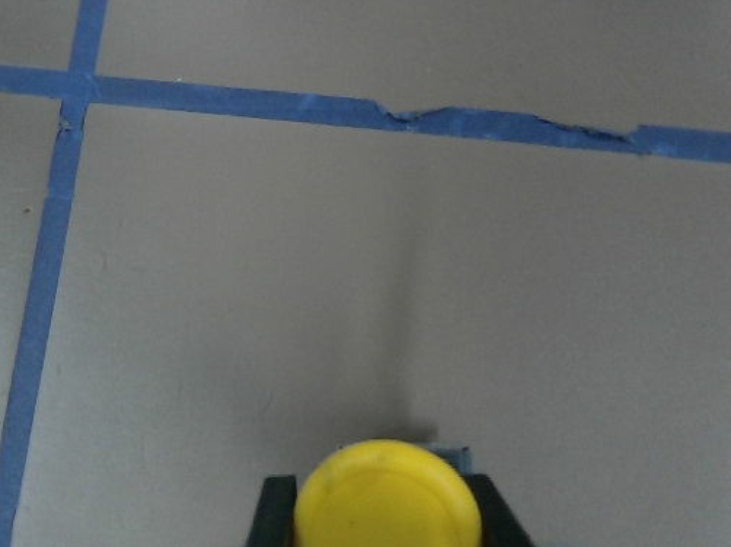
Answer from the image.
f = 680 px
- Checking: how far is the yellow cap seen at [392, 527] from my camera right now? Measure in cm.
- 13.5 centimetres
